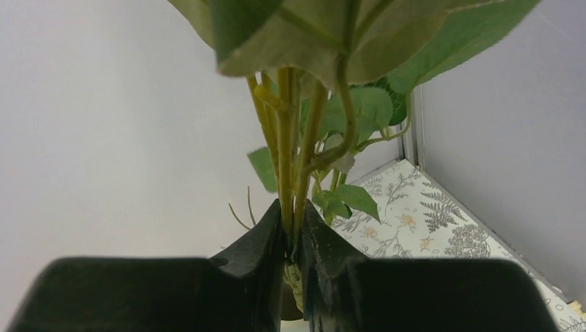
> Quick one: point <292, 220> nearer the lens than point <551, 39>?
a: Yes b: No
a
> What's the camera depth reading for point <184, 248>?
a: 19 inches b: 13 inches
a
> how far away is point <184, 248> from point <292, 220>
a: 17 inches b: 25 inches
a
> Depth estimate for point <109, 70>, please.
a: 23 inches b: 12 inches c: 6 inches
b
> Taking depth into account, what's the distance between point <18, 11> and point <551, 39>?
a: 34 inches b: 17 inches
b
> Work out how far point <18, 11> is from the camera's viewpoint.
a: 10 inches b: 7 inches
a
